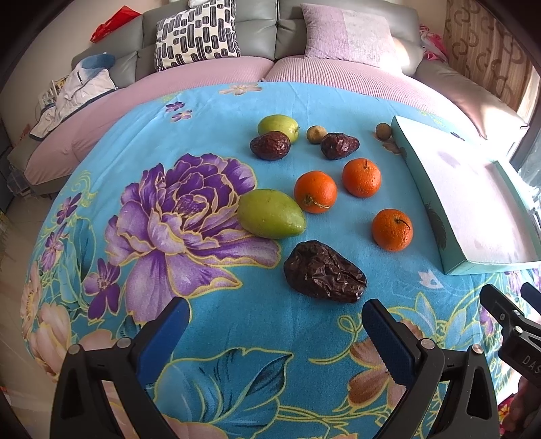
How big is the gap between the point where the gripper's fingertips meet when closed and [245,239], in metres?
0.050

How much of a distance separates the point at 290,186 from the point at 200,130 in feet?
0.554

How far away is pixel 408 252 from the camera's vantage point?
15.2 cm

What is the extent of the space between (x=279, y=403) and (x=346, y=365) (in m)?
0.048

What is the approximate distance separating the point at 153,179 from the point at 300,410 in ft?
0.826

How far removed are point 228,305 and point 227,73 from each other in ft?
2.000

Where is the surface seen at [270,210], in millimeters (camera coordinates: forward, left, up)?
(144, 3, 19)

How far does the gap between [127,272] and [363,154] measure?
27.6 cm

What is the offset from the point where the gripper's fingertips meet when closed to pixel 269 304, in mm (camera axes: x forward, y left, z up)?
(2, 3, -10)

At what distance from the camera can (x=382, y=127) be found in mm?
234

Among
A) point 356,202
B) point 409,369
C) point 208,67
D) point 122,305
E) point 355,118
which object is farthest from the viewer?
point 208,67

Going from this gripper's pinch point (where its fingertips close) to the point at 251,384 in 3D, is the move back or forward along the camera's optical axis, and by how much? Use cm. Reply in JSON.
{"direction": "back", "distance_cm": 2.7}

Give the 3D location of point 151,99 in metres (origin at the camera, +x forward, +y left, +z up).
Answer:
(0.409, 0.344, 0.390)

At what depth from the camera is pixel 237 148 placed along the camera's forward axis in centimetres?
22.3

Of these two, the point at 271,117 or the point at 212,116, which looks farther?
the point at 212,116

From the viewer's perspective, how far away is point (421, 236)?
0.524 ft

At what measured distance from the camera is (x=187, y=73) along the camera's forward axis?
47.8cm

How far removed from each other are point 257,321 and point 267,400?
5.3 cm

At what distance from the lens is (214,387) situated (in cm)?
10.1

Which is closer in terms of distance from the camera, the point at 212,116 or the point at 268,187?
the point at 268,187

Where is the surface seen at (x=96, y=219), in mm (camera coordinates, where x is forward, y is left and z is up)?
(171, 202, 21)

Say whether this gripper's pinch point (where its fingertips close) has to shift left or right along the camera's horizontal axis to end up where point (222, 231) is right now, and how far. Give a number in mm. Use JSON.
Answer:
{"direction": "left", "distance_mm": 41}

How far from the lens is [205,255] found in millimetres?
151

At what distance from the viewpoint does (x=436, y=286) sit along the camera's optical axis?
134 mm

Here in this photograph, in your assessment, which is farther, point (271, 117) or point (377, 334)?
point (271, 117)

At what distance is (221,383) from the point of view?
0.337ft

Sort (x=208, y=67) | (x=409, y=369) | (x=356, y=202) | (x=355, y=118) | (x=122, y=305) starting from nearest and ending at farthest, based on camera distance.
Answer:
(x=409, y=369) → (x=122, y=305) → (x=356, y=202) → (x=355, y=118) → (x=208, y=67)
